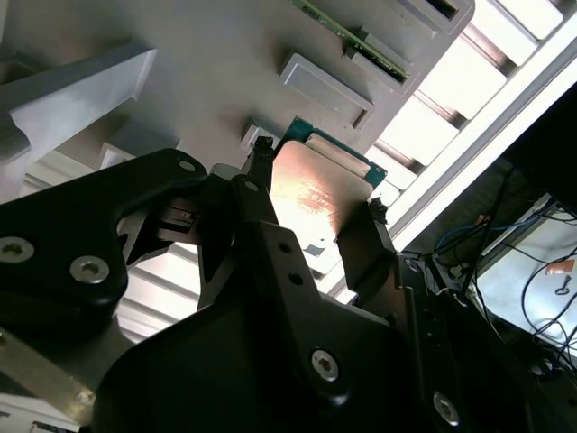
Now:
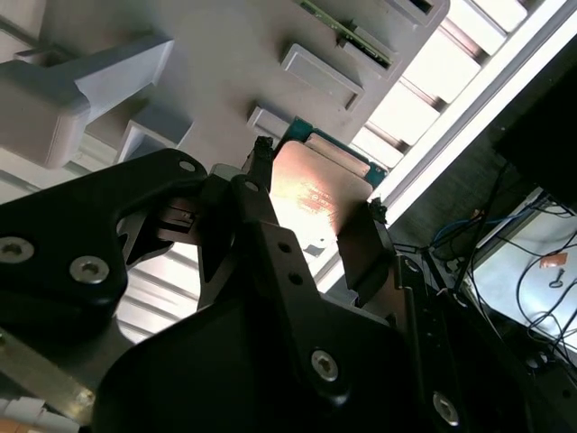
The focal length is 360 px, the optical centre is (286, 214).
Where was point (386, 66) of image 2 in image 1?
[401, 79]
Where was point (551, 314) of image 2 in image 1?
[557, 321]
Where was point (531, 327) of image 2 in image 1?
[536, 334]
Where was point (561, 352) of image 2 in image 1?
[566, 359]
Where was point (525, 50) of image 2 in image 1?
[558, 60]
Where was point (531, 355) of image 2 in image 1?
[535, 363]
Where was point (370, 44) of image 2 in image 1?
[382, 55]
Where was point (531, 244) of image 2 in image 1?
[537, 250]
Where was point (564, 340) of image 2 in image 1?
[570, 347]
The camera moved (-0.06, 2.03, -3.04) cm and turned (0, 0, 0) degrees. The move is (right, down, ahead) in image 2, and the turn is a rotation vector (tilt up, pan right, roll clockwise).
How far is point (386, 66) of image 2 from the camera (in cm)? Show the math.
In image 1: (401, 79)
Lens distortion: small
With the camera's turn undone = (401, 79) rotated by (0, 0, 0) degrees = (401, 79)
Disparity in x = 401 - 386 = 15 px
Pixels from centre = 401 - 286 = 115 px
Depth = (focal length * move right - pixels from centre * move ahead) / disparity = (360 * (-0.06) - 115 * (-3.04)) / 15 = (-21.6 - (-349.6)) / 15 = 328 / 15 = 21.9 cm
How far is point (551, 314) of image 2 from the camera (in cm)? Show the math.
In image 1: (557, 321)
Lens distortion: small
With the camera's turn undone = (557, 321) rotated by (0, 0, 0) degrees = (557, 321)
Disparity in y = 321 - 314 = 7 px, too small to triangulate
Depth: about 140.8 cm
